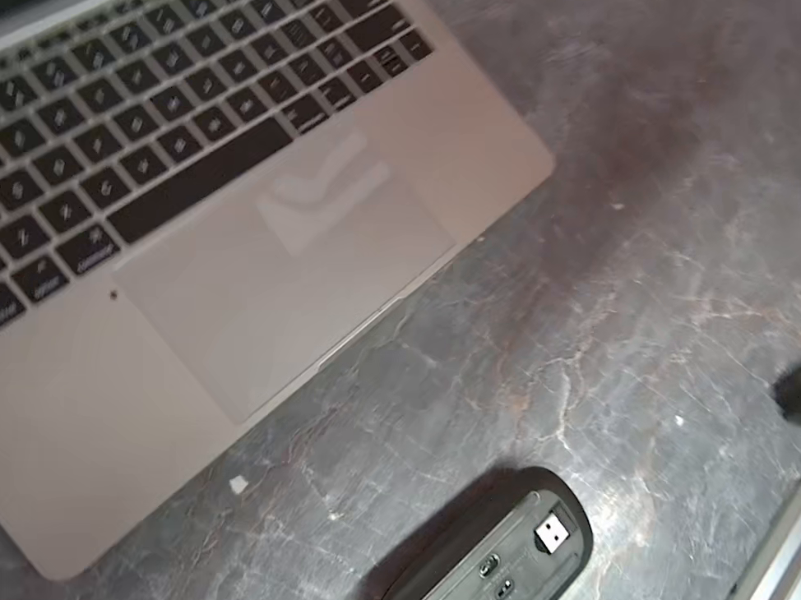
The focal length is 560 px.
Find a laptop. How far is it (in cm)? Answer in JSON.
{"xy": [94, 117], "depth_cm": 25.6}
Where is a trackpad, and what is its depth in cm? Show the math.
Pixel: (264, 282)
Opposite edges: (174, 350), (391, 171)
Size in the image = sqrt((391 - 174)^2 + (350 - 171)^2) = 281 px
Physical size ≈ 13.5 cm
Distance = focal length * physical size / size in the image = 560 * 13.5 / 281 = 26.9 cm
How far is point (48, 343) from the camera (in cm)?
22.9
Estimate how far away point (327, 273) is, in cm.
26.9
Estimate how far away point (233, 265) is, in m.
0.26
